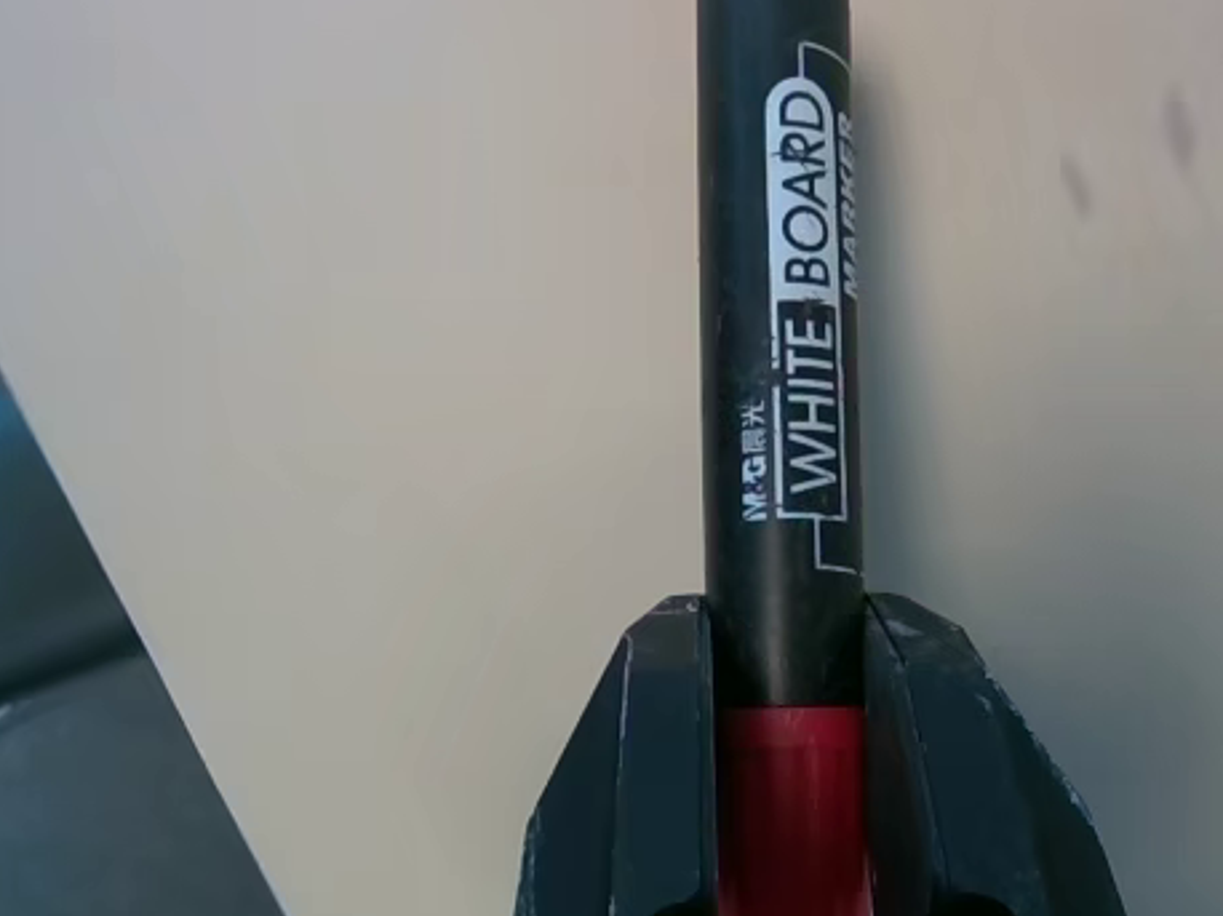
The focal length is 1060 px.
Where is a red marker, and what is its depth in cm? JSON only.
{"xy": [781, 425], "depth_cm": 11.9}
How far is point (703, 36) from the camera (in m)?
0.125
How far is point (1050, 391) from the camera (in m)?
0.150
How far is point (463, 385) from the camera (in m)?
0.151
